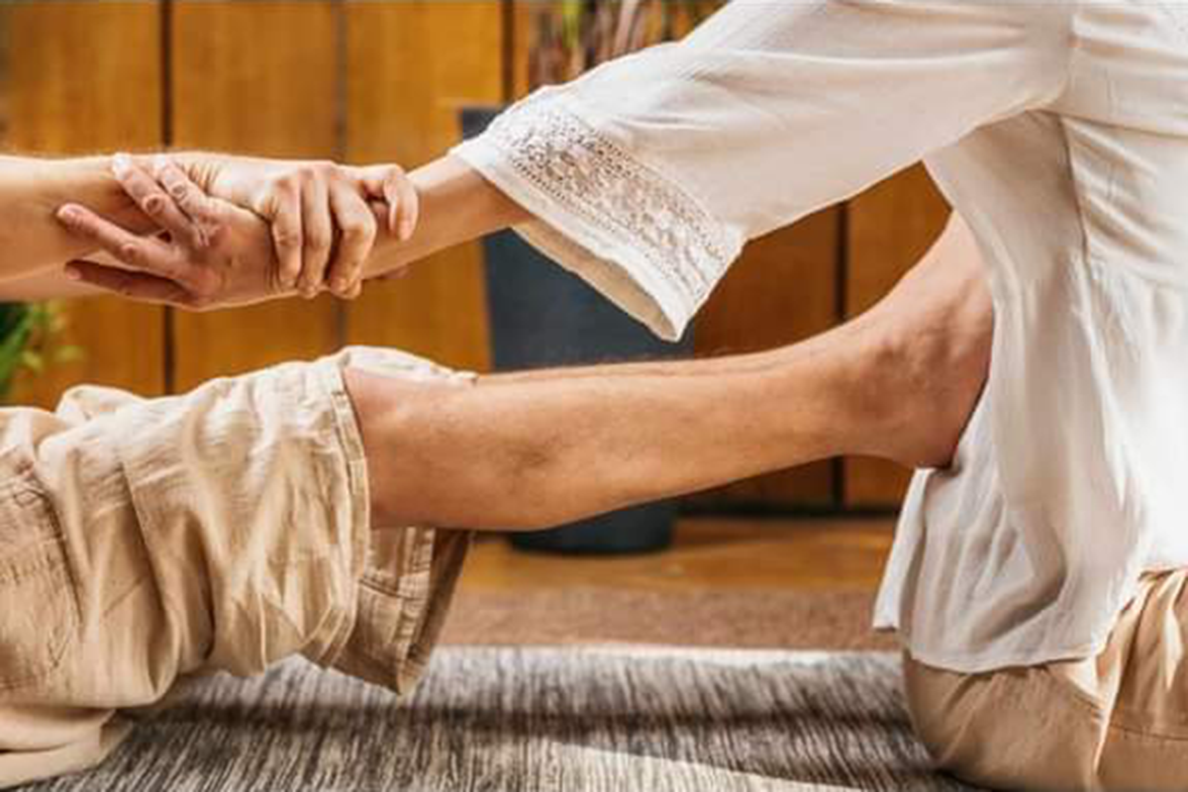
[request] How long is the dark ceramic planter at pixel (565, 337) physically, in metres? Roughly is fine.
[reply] approx. 0.5m
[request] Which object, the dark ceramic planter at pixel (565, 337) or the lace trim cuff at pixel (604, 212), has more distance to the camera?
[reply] the dark ceramic planter
